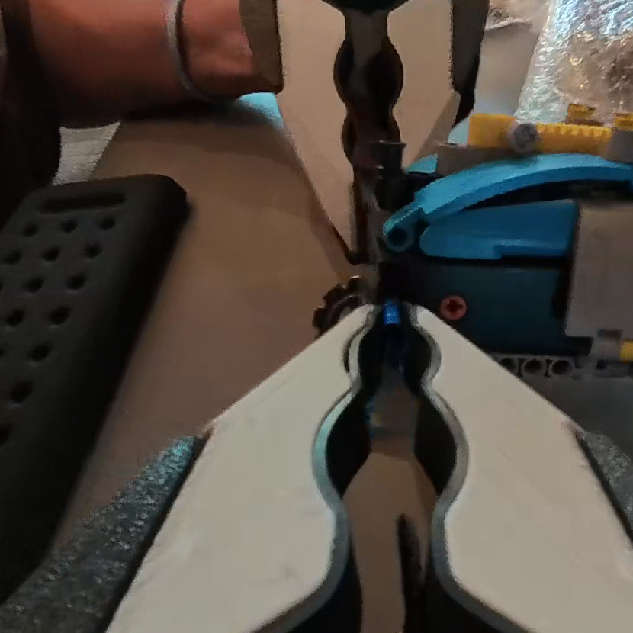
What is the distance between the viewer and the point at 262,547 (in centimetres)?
7.5

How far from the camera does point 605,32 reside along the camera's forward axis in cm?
30.3

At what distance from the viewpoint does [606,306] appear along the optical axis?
0.451ft

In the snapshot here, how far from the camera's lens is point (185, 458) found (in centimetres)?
9.1

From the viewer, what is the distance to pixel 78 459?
26.7 cm

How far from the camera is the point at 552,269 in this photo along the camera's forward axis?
0.14 m

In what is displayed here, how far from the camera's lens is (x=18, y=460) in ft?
0.83

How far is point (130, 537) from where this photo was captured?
0.08m
